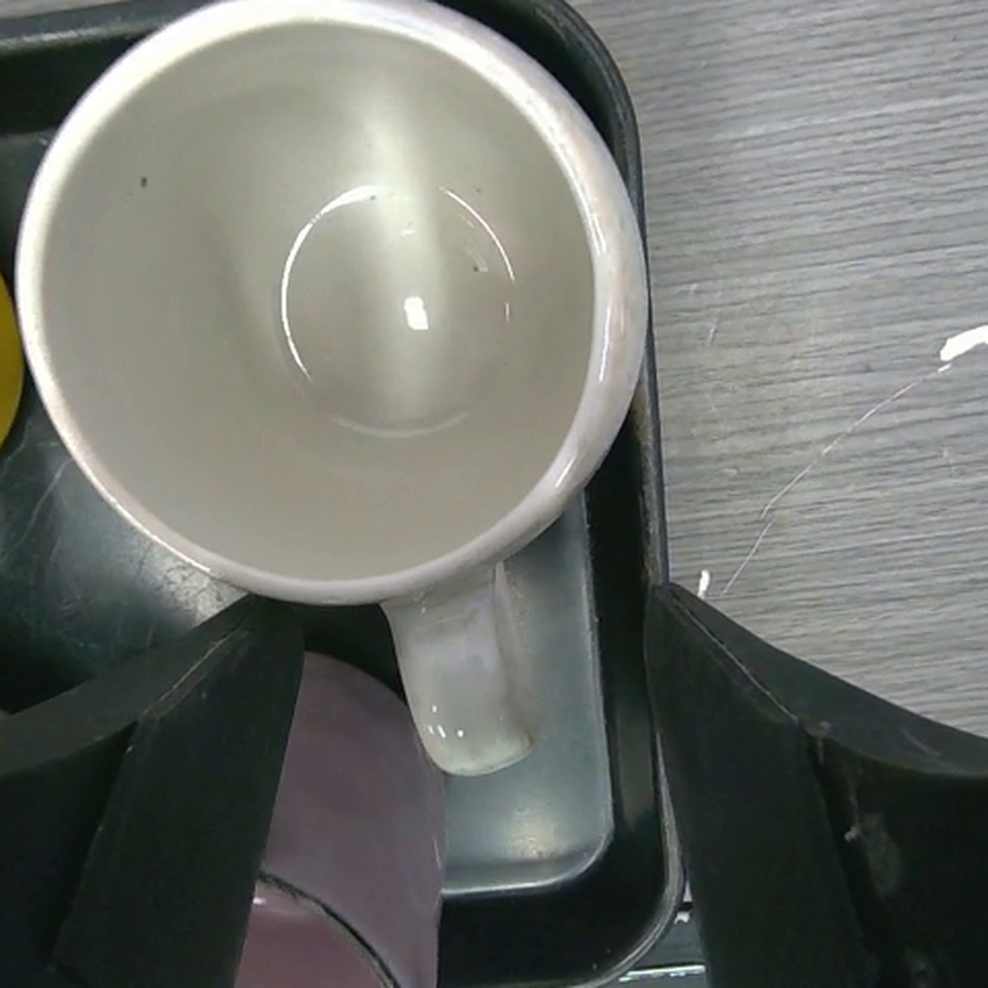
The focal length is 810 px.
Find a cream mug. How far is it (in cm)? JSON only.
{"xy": [334, 268], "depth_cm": 15.0}
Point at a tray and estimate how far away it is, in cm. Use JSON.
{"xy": [17, 587], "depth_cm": 20.7}
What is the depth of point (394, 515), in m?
0.132
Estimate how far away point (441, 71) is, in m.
0.105
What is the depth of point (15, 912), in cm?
6.1
